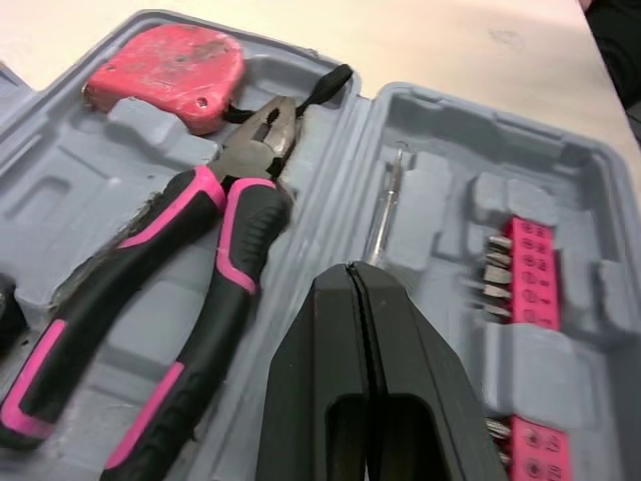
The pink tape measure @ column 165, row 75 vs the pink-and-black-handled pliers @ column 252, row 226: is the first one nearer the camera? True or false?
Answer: False.
